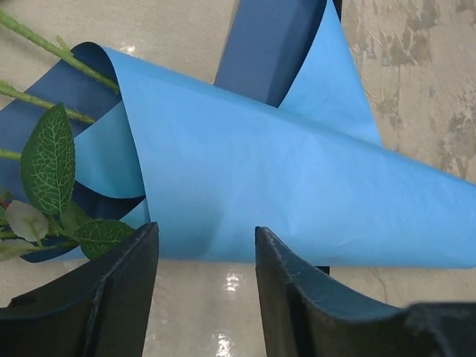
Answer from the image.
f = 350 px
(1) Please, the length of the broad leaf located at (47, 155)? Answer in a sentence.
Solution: That's around 5 centimetres.
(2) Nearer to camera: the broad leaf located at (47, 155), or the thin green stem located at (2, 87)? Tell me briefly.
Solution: The broad leaf.
